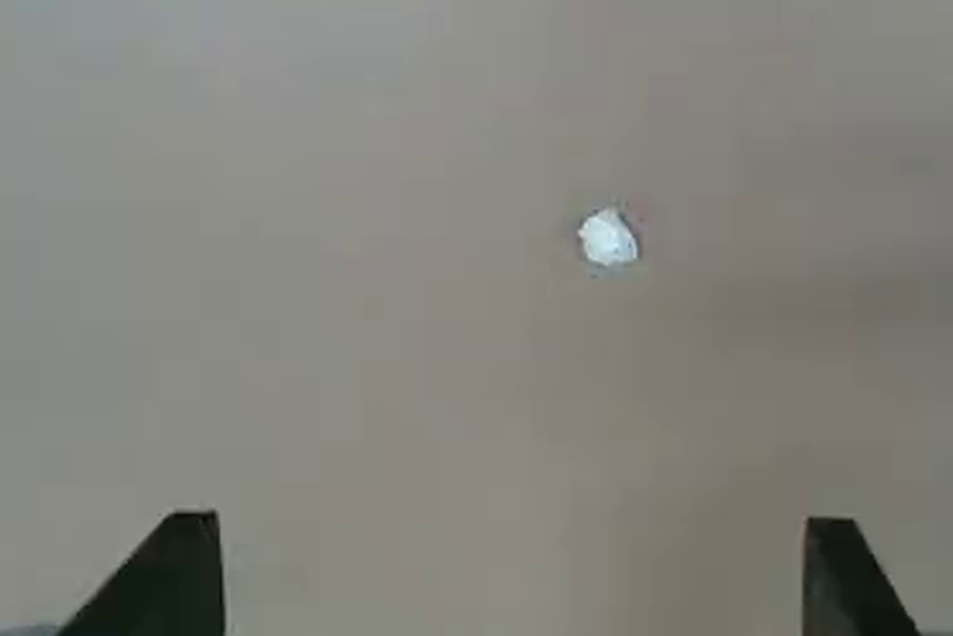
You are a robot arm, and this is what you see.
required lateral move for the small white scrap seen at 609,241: Right.
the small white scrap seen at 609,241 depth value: 59.9 centimeters.
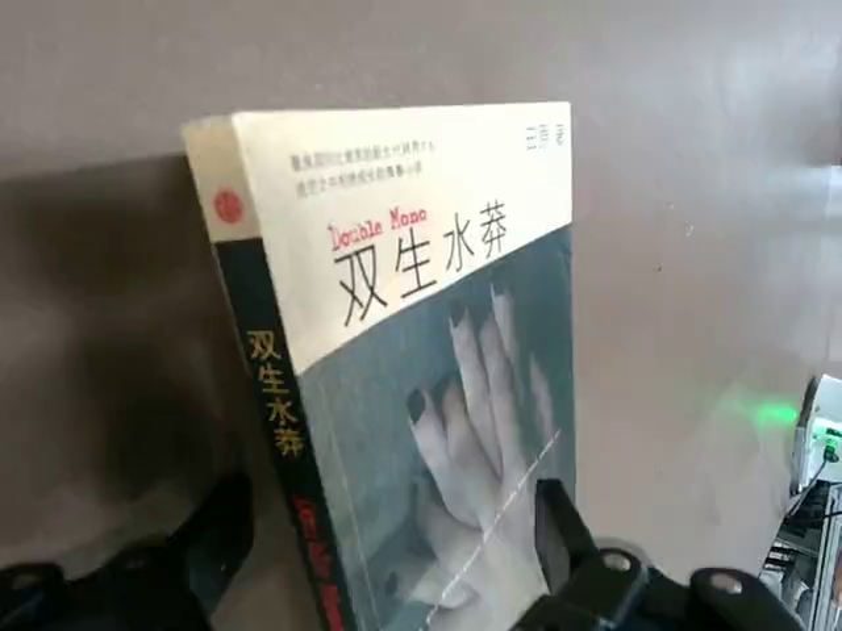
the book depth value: 12.6 centimeters.
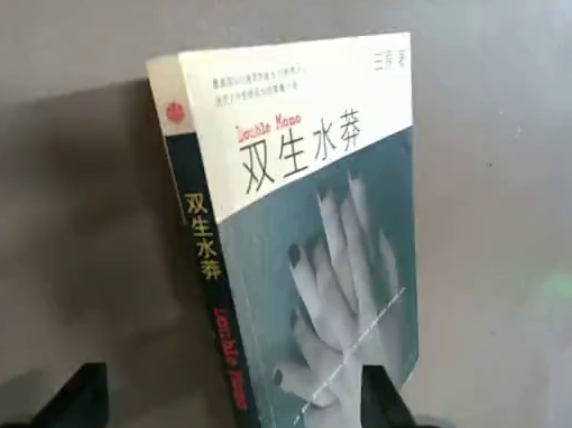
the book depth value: 16.1 centimeters.
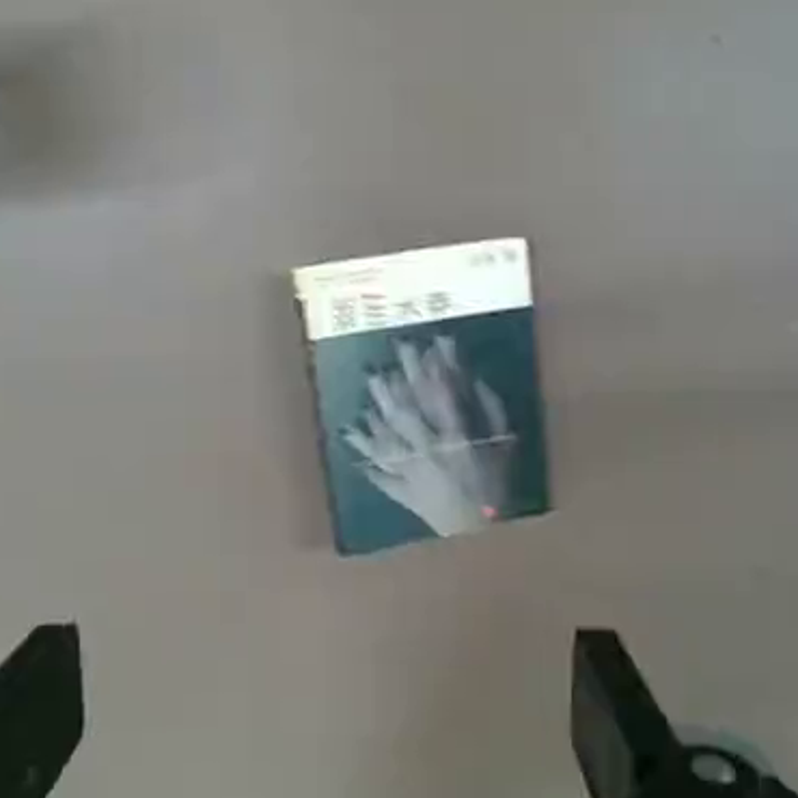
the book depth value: 59.4 centimeters.
